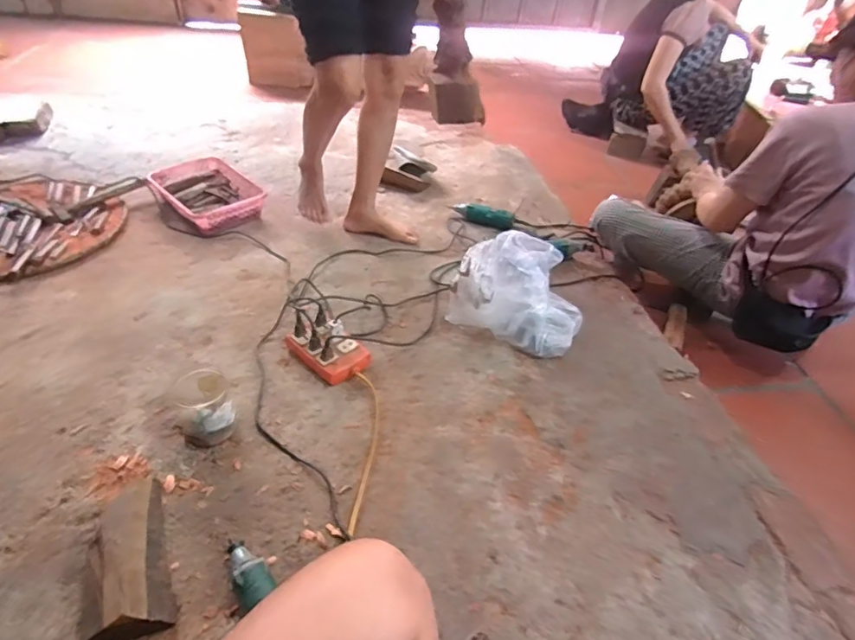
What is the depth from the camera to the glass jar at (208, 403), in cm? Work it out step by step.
Edges: (204, 368), (204, 447)
Physical span across the line of sight: about 14.3 cm
Span in the image = 447 - 368 = 79 px
Focal length: about 520 px
Depth = focal length * physical span / span in the image = 520 * 14.3 / 79 = 94.1 cm
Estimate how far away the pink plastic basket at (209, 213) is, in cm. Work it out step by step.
Edges: (150, 192), (266, 192)
Physical span across the line of sight: about 33.2 cm
Span in the image = 266 - 150 = 116 px
Depth = focal length * physical span / span in the image = 520 * 33.2 / 116 = 148.8 cm
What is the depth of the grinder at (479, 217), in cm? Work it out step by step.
Edges: (451, 207), (514, 224)
Physical span across the line of sight: about 19.8 cm
Span in the image = sqrt((514 - 451)^2 + (224 - 207)^2) = 65 px
Depth = focal length * physical span / span in the image = 520 * 19.8 / 65 = 158.4 cm
